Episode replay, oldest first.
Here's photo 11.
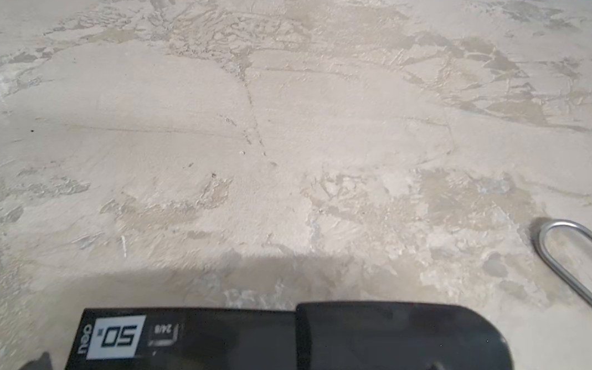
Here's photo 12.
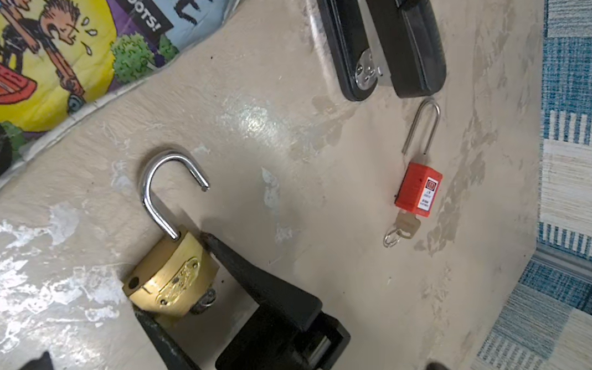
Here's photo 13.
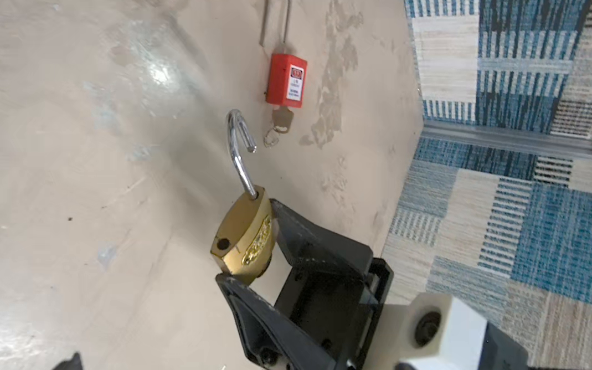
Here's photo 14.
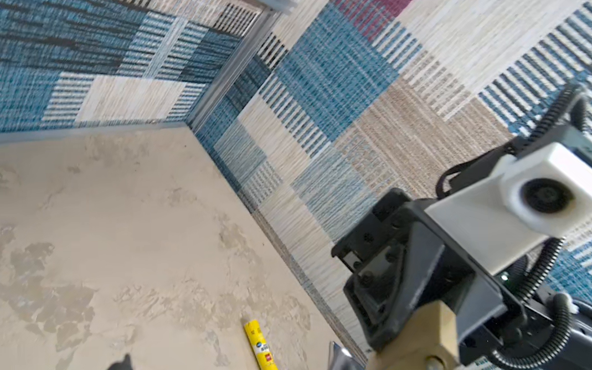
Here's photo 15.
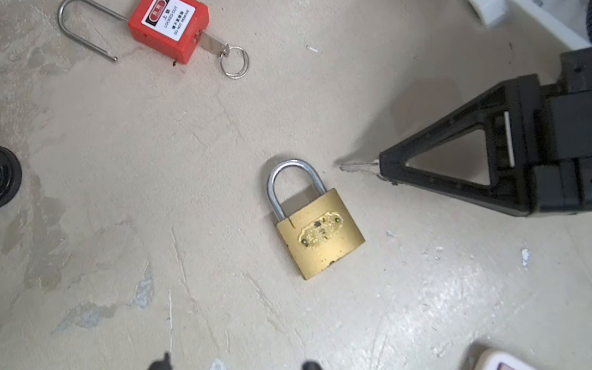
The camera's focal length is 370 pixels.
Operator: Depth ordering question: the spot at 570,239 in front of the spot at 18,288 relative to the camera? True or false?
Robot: False.
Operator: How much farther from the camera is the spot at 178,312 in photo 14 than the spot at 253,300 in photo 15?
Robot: 33 cm.
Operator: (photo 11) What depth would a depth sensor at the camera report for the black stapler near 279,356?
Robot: 12 cm.
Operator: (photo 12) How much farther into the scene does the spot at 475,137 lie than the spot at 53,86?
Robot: 38 cm.
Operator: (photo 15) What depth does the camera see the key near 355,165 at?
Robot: 28 cm.
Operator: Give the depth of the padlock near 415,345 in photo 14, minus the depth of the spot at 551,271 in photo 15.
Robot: -13 cm.
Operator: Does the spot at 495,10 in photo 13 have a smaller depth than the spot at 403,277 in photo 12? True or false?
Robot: False.
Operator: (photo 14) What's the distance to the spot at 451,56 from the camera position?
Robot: 74 cm.
